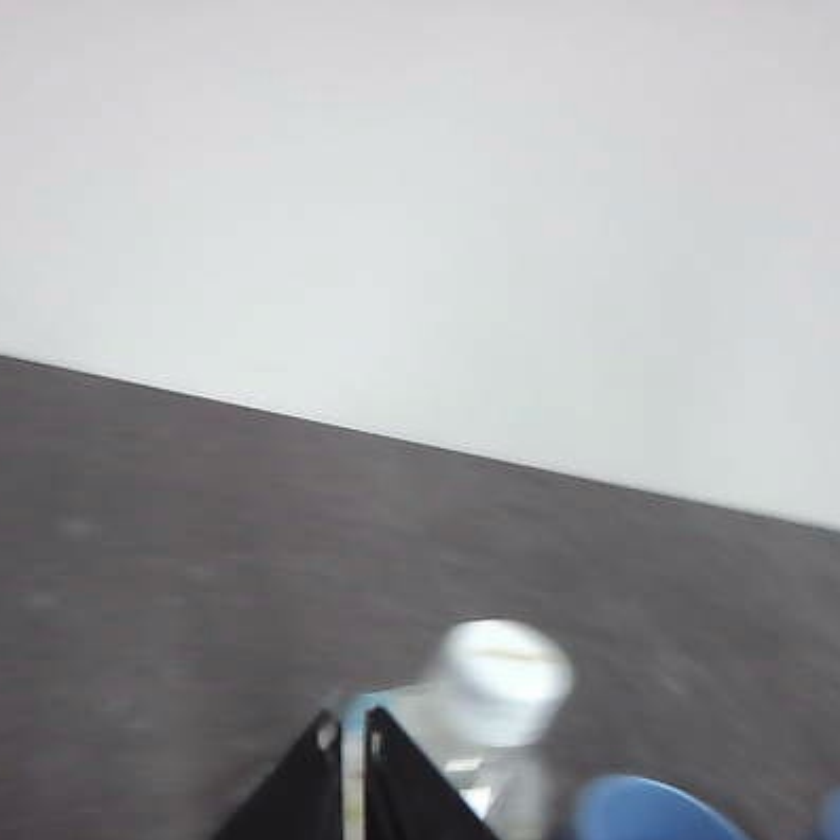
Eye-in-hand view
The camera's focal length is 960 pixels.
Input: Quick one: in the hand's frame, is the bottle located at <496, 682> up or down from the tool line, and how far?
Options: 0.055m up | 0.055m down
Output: 0.055m down
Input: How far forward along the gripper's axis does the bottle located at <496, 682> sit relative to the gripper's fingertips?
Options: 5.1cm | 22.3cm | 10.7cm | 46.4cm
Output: 10.7cm
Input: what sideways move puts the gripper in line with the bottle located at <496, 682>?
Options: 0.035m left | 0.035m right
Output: 0.035m right
